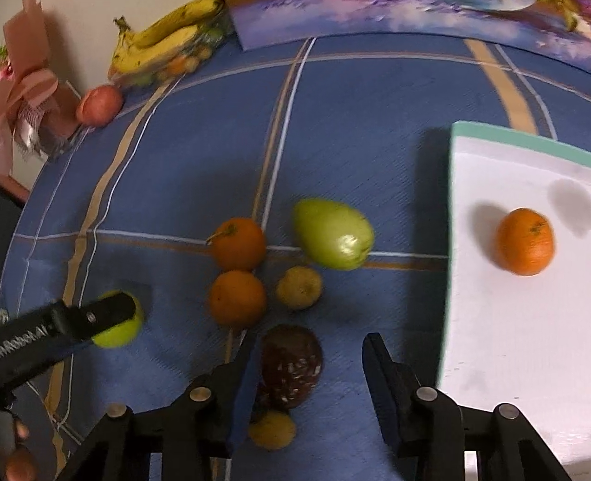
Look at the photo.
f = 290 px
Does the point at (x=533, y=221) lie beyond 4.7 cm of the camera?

Yes.

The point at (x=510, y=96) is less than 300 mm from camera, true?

Yes.

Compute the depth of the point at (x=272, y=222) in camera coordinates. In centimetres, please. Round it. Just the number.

19

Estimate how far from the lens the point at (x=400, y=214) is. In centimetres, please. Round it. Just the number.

17

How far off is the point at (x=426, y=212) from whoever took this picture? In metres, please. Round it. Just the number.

0.16

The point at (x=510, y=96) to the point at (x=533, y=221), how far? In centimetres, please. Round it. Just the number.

15

